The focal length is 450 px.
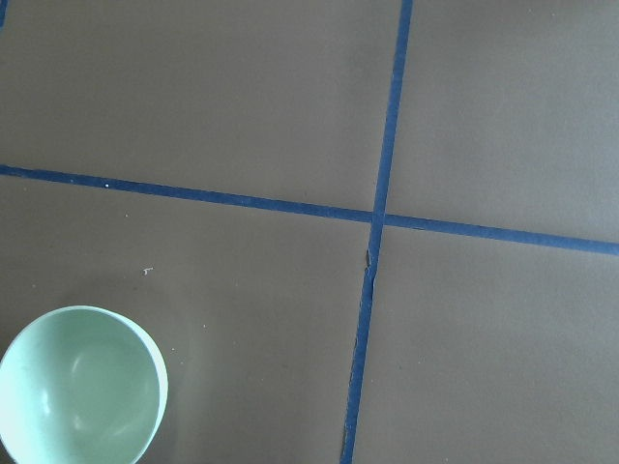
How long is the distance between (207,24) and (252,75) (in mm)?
70

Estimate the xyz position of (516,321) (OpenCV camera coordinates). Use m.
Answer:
(0.174, 0.077, 0.377)

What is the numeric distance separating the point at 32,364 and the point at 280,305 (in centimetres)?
21.1

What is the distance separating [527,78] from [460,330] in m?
0.23

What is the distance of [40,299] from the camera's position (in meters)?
0.41

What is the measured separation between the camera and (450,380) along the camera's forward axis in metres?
0.38

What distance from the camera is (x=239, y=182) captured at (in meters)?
0.41

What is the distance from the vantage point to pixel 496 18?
0.41m

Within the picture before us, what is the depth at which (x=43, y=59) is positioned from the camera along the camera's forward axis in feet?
1.44

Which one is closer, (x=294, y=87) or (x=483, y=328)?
(x=483, y=328)

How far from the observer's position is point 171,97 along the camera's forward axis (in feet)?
1.39

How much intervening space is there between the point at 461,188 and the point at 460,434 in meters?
0.21

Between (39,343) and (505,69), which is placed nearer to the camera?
(39,343)

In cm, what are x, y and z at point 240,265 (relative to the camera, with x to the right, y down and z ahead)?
(-6.3, 3.1, 40.0)

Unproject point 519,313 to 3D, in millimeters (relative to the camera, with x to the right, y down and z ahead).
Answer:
(176, 70, 377)

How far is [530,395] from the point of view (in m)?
0.37

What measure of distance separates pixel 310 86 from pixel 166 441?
0.34 m

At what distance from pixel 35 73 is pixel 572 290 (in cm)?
53.4

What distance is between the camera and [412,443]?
14.63 inches

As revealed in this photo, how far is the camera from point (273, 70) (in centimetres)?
41.8
